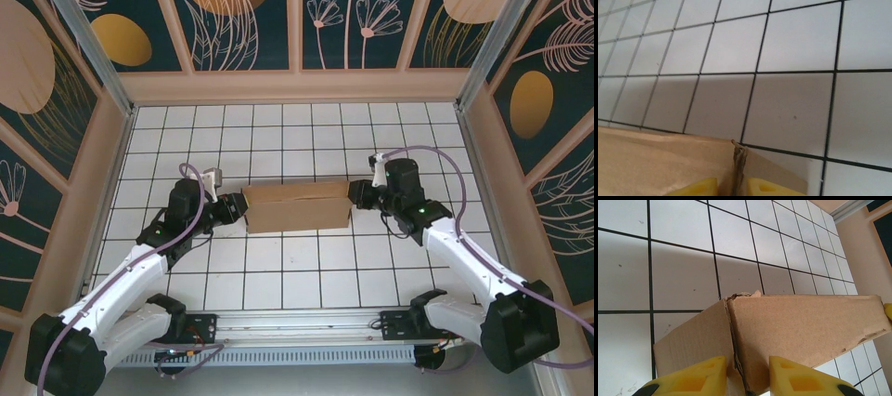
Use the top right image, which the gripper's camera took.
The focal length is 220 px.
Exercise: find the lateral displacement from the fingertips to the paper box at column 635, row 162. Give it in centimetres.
Roughly 6.1 centimetres left for the paper box at column 635, row 162.
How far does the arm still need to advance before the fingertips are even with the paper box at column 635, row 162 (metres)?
Roughly 0.039 metres ahead of the tips.
